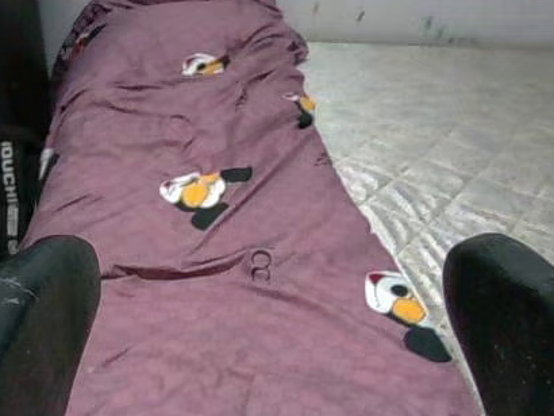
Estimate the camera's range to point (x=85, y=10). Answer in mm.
About 1232 millimetres.
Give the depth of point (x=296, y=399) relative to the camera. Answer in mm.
About 452 millimetres.
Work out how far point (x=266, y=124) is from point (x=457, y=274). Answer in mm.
About 818 millimetres.
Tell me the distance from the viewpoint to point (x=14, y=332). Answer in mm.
About 64 millimetres.
